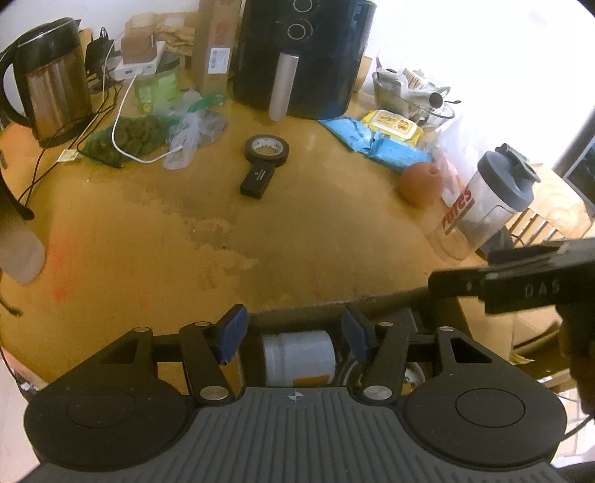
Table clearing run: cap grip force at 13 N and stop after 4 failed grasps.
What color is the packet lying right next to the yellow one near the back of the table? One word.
Blue
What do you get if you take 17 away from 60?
It's 43
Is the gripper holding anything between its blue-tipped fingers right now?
No, the gap between the fingertips looks empty, with an open box visible beyond it.
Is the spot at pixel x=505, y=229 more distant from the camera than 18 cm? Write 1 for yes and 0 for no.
1
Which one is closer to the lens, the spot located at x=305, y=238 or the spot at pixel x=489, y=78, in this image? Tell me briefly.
Closer: the spot located at x=305, y=238
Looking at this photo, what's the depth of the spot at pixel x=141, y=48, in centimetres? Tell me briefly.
Looks like 30.3 cm.
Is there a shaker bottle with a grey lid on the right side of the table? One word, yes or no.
Yes
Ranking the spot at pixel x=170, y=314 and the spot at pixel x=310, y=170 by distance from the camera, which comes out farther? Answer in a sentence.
The spot at pixel x=310, y=170 sits farther back.
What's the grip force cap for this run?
The grip force is capped at 13 N.
